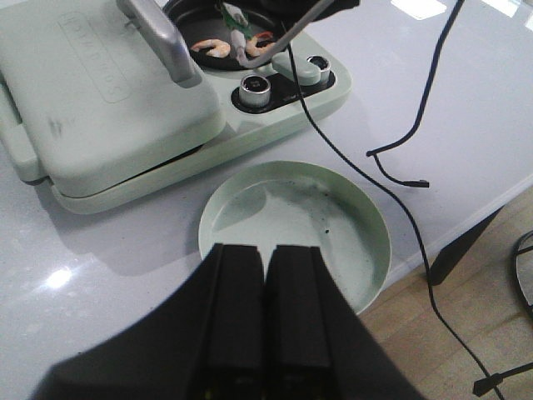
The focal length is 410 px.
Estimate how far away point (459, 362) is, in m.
1.145
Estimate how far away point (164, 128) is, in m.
0.357
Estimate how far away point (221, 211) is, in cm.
41.9
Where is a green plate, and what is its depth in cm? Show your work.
Position in the image: (276, 203)
Edges: (213, 194), (390, 258)
Apparent size = sqrt((390 - 213)^2 + (258 - 194)^2) = 188 px
Real size ≈ 18.3 cm
Distance = focal length * real size / apparent size = 410 * 18.3 / 188 = 39.9 cm
